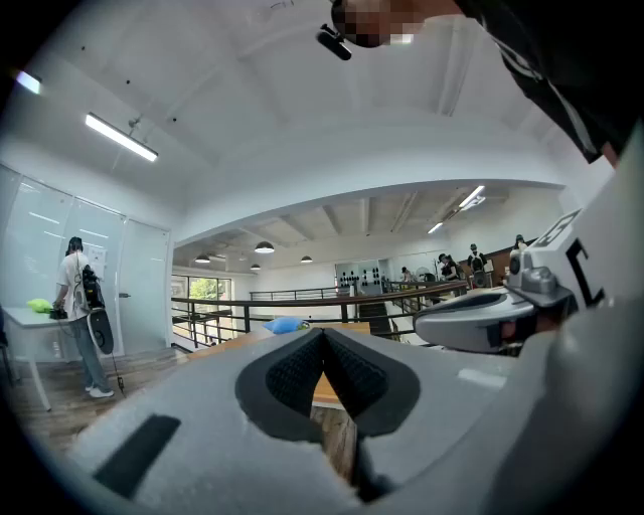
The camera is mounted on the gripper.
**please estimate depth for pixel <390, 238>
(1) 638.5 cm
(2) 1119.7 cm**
1

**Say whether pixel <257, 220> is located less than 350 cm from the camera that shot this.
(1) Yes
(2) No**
1

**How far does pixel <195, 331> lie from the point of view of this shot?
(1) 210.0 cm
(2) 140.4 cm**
1

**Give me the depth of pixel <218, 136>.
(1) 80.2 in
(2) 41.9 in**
1

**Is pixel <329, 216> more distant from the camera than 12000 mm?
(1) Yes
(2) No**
2

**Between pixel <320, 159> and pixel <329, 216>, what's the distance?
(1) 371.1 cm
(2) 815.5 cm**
1

